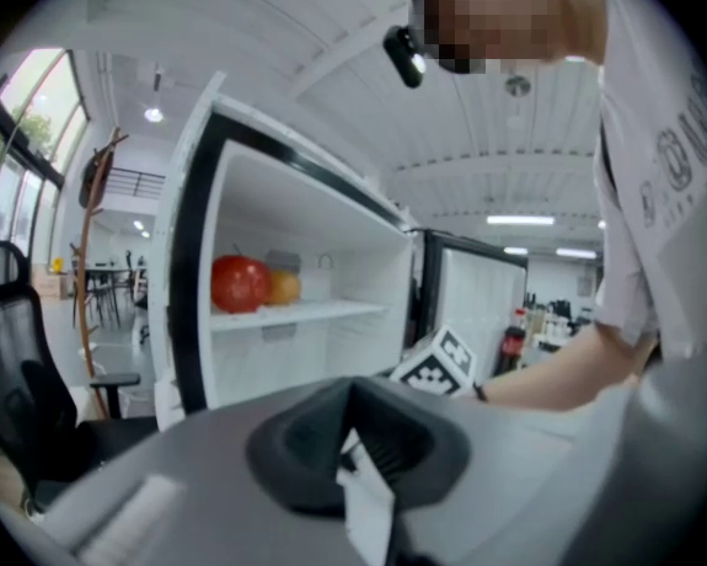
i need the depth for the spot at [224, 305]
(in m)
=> 0.185m
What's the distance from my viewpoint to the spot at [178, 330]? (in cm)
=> 10.1cm
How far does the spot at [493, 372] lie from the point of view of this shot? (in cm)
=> 46.3cm
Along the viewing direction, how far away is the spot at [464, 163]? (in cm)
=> 198.9cm
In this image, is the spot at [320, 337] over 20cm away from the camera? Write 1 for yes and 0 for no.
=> 1
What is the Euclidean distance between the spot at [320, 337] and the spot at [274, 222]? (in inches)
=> 12.7in
